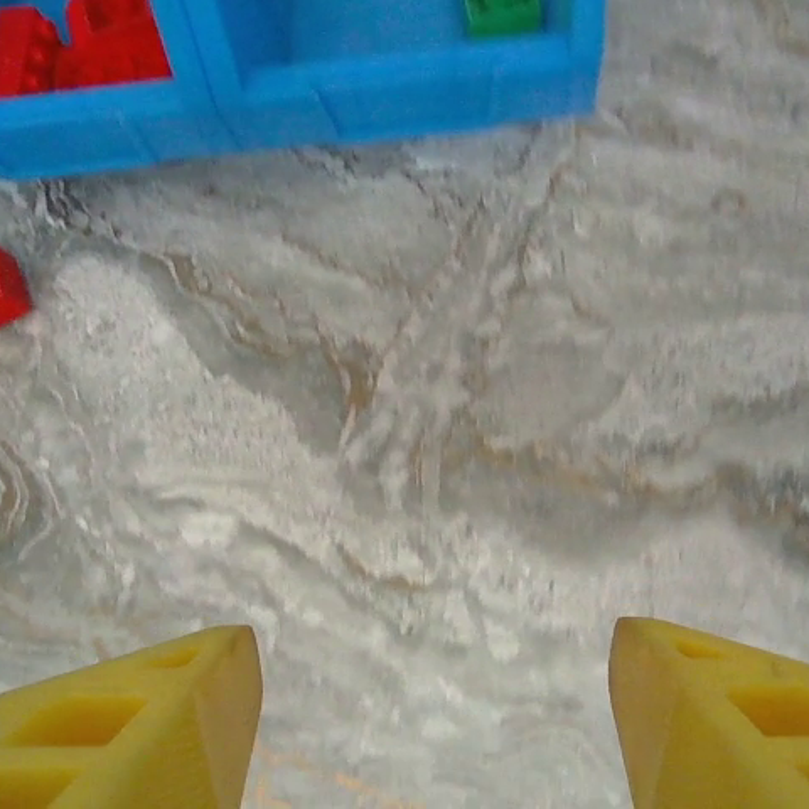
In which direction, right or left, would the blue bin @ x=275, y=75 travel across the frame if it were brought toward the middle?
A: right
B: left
A

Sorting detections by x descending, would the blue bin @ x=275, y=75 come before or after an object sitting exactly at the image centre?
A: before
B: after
B

